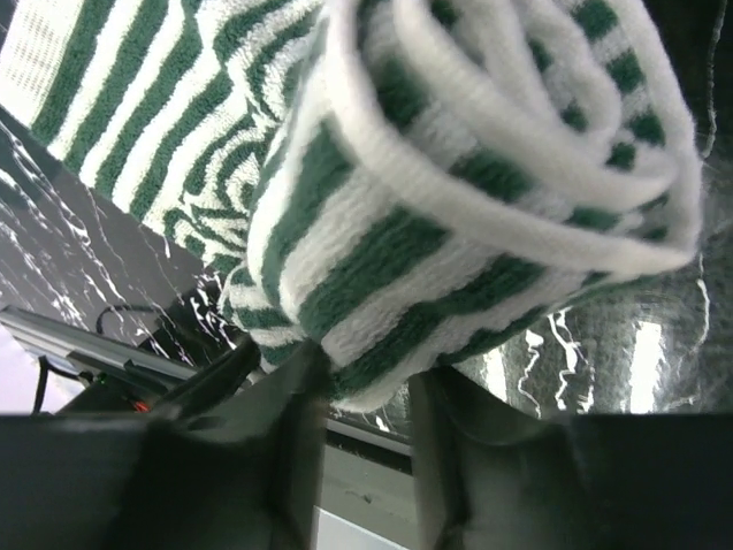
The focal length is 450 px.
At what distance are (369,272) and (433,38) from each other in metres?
0.044

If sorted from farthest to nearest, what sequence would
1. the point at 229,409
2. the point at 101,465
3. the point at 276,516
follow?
the point at 229,409 > the point at 276,516 > the point at 101,465

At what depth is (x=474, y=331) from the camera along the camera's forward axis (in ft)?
0.331

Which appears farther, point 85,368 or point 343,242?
point 85,368

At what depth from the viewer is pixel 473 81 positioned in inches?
2.90

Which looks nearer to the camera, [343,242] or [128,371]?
[343,242]

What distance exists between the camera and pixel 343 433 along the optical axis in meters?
0.321

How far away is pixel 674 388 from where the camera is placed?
16.1 cm

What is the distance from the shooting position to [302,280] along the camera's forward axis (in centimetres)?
10.0

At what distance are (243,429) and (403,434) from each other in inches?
8.83

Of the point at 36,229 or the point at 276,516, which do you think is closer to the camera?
the point at 276,516

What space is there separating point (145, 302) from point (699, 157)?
0.359 m

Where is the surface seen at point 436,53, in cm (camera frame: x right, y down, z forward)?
(1.2, -3.7, 7.5)

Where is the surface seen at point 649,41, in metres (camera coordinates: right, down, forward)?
(0.052, -0.043, 0.082)

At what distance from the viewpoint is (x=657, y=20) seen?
0.106 metres

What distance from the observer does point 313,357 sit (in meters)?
0.114

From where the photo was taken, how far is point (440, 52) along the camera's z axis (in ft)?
0.244

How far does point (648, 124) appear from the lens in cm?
8.2

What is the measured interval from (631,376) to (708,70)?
0.357ft

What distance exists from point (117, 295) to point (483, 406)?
0.374m

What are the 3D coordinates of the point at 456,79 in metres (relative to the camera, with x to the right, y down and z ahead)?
(0.015, -0.032, 0.074)

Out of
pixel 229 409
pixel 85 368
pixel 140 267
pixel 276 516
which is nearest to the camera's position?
pixel 276 516

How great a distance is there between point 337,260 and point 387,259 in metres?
0.011
